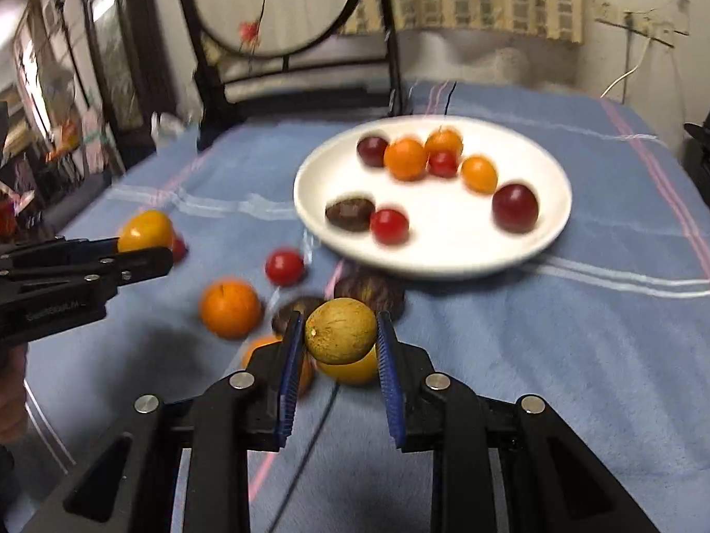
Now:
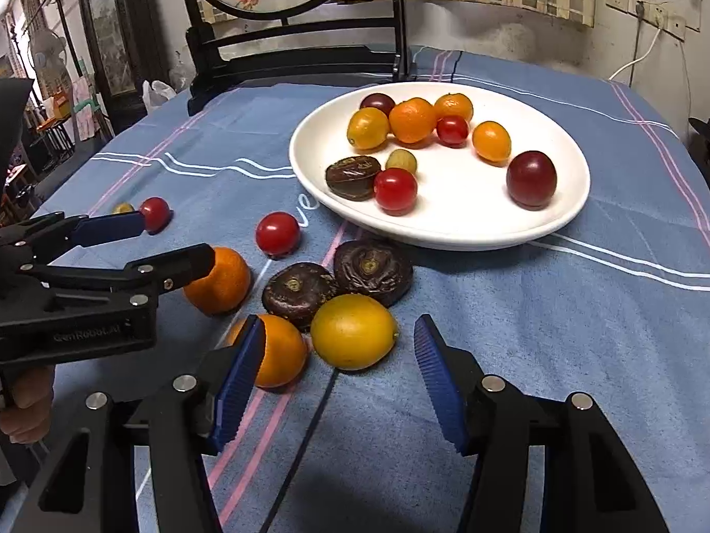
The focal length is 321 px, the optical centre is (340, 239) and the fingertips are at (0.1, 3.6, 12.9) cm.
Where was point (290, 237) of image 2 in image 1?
[296, 269]
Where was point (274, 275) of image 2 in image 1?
[282, 305]
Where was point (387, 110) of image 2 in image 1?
[381, 151]
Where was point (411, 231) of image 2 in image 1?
[403, 263]
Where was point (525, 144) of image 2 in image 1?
[511, 174]
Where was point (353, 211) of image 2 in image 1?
[351, 245]
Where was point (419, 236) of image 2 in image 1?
[411, 267]
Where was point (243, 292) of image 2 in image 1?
[255, 320]
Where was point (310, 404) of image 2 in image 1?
[314, 415]
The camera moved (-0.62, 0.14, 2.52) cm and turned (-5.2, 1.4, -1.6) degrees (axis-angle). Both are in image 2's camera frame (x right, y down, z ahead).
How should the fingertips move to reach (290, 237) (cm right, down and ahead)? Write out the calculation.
Same point in image 1: (296, 269)
Lens distortion: small
With the camera's turn undone = (296, 269) rotated by (5.2, -1.4, 1.6) degrees = (288, 238)
Disparity in x = 288 − 290 = -2 px, too small to triangulate
Depth by eye ≈ 20.7 cm
Right of the camera = (x − centre x) × depth ÷ focal length = (290 − 340) × 20.7 ÷ 321 = -3.2 cm
Down from the camera = (y − centre y) × depth ÷ focal length = (237 − 239) × 20.7 ÷ 321 = -0.1 cm
From the fingertips = (right, down, depth) − fingertips = (-3.2, -0.1, 20.7) − (0.1, 3.6, 12.9) = (-3.3, -3.7, 7.8) cm
If I closed now, would that point be between the fingertips? no
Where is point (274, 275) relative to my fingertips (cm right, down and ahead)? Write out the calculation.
Same point in image 1: (282, 305)
Lens distortion: small
With the camera's turn undone = (282, 305) rotated by (5.2, -1.4, 1.6) degrees = (273, 274)
Disparity in x = 273 − 274 = -1 px, too small to triangulate
Depth by eye ≈ 18.6 cm
Right of the camera = (x − centre x) × depth ÷ focal length = (274 − 340) × 18.6 ÷ 321 = -3.8 cm
Down from the camera = (y − centre y) × depth ÷ focal length = (275 − 239) × 18.6 ÷ 321 = 2.1 cm
From the fingertips = (right, down, depth) − fingertips = (-3.8, 2.1, 18.6) − (0.1, 3.6, 12.9) = (-3.9, -1.5, 5.7) cm
If I closed now, would that point be between the fingertips? no
